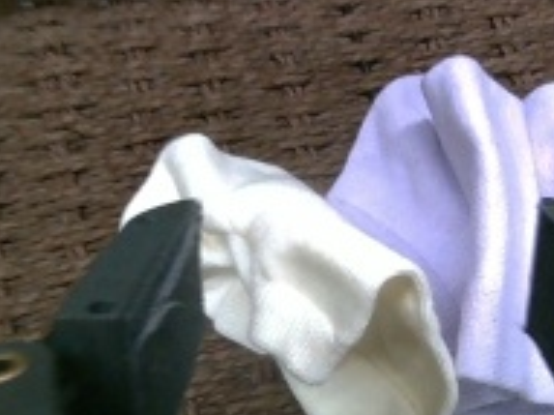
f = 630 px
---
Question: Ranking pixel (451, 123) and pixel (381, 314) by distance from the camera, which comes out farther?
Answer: pixel (451, 123)

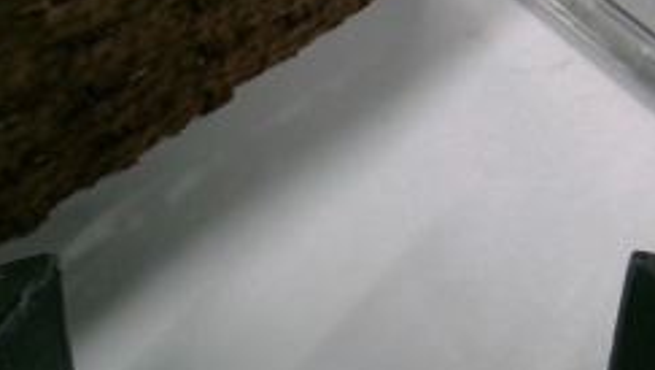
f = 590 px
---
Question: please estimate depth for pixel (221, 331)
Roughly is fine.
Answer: about 12 cm

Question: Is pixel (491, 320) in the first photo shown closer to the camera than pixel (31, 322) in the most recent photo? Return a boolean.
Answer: false

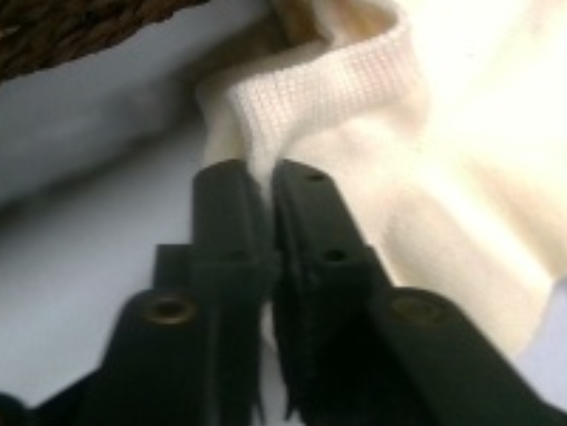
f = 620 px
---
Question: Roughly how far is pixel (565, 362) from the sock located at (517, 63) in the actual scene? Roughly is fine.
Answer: about 6 cm

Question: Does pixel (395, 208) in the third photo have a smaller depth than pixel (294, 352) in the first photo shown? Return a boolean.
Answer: true

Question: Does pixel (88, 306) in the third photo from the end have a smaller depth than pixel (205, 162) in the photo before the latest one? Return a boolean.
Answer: true

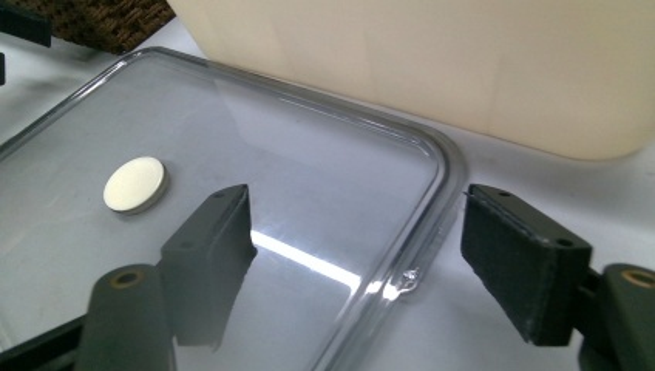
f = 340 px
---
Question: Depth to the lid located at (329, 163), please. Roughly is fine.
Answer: about 17 cm

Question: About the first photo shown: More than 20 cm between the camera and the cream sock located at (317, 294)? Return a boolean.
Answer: false

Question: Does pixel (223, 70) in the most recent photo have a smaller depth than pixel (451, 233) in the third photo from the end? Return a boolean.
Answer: false

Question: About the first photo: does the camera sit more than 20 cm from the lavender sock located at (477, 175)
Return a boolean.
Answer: false

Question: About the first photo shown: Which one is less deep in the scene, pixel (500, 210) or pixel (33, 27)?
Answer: pixel (500, 210)

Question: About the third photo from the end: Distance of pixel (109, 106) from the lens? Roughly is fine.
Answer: about 12 cm

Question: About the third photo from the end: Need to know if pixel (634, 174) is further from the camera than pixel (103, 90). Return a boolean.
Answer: true

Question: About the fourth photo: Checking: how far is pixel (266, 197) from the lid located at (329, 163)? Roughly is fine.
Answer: about 4 cm

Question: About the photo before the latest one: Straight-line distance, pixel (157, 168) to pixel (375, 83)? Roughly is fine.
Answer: about 5 cm

